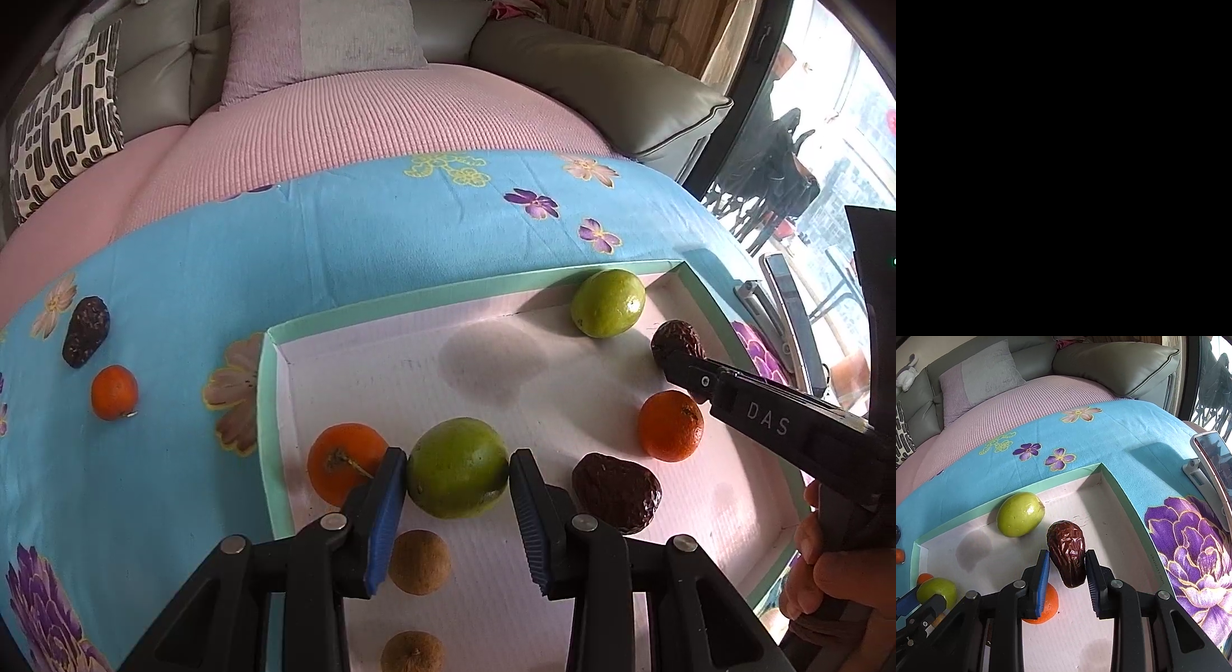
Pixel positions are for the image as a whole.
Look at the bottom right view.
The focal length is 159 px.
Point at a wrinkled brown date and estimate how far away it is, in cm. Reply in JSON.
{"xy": [1067, 553], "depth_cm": 11.2}
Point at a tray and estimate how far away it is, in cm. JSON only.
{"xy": [1126, 503], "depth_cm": 13.3}
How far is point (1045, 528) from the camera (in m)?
0.161
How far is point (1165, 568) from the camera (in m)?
0.118
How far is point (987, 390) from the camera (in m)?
0.438
